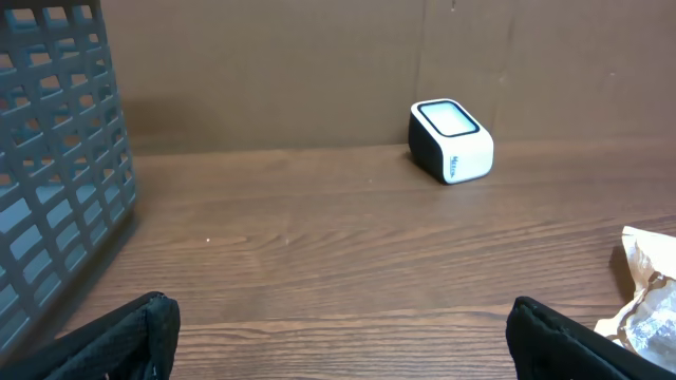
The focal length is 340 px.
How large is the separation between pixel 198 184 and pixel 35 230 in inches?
10.12

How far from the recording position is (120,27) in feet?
1.73

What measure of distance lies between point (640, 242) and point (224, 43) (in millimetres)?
586

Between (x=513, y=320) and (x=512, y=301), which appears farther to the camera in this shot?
(x=512, y=301)

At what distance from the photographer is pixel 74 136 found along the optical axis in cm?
29.8

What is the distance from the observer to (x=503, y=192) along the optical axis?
470mm

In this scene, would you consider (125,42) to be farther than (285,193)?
Yes

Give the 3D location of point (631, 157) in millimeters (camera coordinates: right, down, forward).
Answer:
(477, -54, 554)

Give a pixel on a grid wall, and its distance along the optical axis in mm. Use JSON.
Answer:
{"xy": [53, 158], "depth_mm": 271}

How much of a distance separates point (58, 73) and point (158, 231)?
0.656ft

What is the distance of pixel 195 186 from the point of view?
509 millimetres

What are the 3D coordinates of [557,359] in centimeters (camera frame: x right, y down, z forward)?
(4.8, 3.7, 7.5)

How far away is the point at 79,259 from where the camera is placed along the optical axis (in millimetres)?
302

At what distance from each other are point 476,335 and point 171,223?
36.3 centimetres

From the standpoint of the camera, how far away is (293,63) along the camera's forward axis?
561 millimetres

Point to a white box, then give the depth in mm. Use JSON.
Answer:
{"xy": [450, 141], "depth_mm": 472}

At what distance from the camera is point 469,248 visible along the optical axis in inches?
14.60

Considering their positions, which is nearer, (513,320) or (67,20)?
(513,320)

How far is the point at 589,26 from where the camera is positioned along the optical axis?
0.54 m
